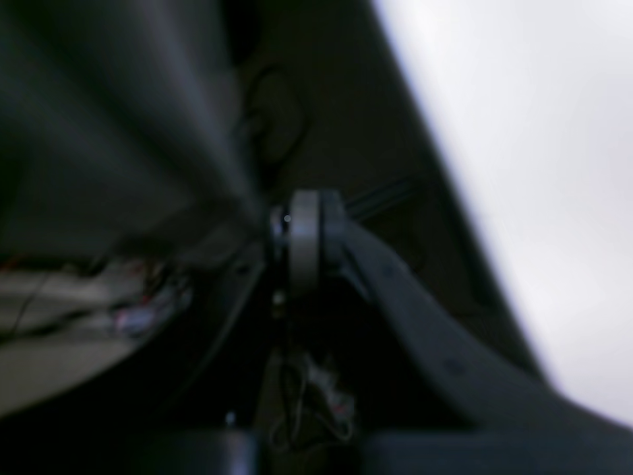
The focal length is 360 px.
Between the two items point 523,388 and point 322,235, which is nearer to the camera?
point 523,388

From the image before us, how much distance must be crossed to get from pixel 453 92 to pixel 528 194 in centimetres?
5.4

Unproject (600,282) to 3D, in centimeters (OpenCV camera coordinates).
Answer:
(12.1, 1.9, 15.4)

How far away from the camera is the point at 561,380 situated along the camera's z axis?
15.5 cm

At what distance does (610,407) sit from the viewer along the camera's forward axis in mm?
155

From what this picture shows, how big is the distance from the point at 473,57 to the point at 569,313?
115mm

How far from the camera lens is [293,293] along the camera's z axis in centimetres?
9.5

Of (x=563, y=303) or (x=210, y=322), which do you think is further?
(x=563, y=303)

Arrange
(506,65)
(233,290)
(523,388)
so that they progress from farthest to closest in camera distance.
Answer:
(506,65), (233,290), (523,388)

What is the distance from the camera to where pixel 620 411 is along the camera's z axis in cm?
15.5

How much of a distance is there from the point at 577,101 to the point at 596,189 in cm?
3.8

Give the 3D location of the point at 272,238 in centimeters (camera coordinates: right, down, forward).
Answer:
(-1.2, 0.0, 9.7)

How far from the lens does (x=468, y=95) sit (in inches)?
6.01

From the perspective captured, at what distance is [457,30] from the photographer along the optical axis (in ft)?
0.497

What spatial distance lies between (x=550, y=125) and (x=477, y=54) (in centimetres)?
4.3

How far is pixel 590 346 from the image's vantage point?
0.154 m

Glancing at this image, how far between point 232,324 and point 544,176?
0.481 ft

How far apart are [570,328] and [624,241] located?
0.044m

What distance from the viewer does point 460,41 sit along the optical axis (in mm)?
152

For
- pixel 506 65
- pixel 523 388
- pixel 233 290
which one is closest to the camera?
pixel 523 388

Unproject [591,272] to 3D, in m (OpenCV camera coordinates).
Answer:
(0.117, 0.015, 0.154)

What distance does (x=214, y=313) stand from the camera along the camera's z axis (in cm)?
6.9

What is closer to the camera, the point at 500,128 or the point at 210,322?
the point at 210,322
